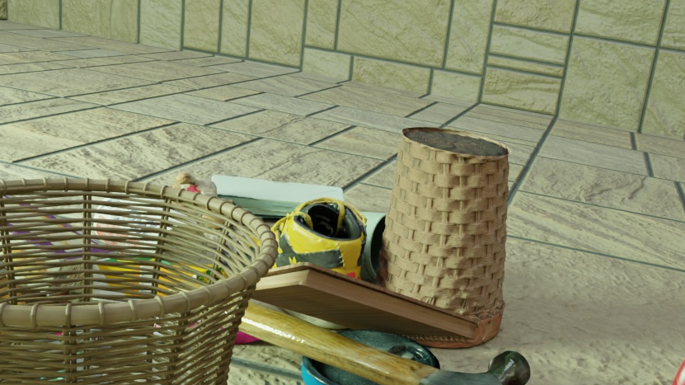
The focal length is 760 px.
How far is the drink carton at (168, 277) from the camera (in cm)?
78.0
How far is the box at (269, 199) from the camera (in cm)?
113.3
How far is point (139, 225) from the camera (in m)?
0.848
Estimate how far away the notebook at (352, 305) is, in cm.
68.7
